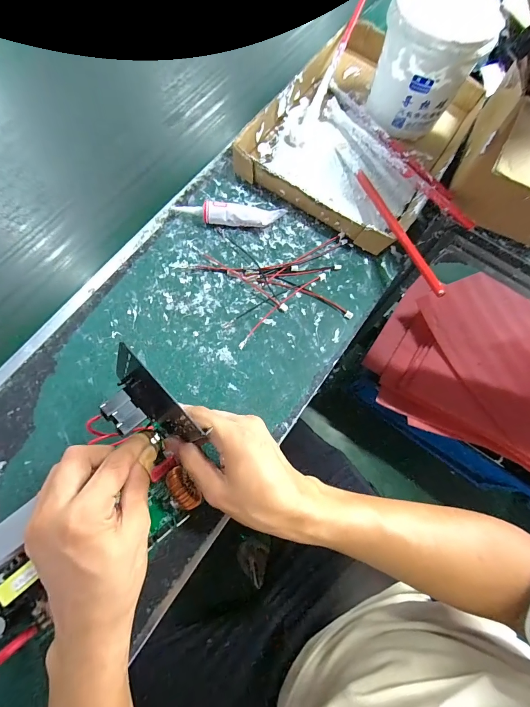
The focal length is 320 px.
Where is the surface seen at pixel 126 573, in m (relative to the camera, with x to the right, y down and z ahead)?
(-0.092, 0.147, 0.214)

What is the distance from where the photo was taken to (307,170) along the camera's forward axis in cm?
43.0

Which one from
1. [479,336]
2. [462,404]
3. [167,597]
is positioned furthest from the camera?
[479,336]

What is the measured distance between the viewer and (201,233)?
1.304ft

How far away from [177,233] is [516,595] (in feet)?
1.59

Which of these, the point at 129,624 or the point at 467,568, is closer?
the point at 129,624

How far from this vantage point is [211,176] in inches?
16.67

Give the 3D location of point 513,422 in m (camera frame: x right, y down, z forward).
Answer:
(0.609, 0.169, 0.784)

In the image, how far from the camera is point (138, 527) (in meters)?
0.23

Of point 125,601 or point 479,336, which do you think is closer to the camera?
point 125,601

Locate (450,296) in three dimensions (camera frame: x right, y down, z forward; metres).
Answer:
(0.508, -0.156, 0.875)

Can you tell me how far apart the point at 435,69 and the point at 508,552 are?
50.6 centimetres

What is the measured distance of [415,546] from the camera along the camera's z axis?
25.8cm

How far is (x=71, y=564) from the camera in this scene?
0.654 ft

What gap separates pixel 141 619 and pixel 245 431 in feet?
0.69

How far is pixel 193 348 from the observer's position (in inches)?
14.02

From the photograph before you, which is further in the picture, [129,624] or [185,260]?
[185,260]

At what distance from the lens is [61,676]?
20.3 cm

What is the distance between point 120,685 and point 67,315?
0.33 metres

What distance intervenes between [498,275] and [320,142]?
316 mm

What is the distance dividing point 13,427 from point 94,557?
20.2cm

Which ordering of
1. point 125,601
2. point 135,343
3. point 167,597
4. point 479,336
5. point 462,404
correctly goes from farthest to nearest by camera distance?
point 479,336, point 462,404, point 135,343, point 167,597, point 125,601

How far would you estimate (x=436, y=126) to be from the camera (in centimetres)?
47.5
